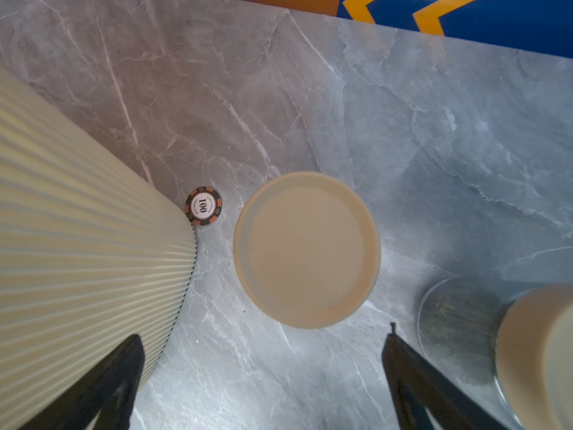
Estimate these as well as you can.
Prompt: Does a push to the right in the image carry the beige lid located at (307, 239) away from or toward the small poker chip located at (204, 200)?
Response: away from

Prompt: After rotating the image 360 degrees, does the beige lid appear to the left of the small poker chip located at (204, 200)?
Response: no

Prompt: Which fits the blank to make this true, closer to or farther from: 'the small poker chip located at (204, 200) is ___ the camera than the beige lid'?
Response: farther from

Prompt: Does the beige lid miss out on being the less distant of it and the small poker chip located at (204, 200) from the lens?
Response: no

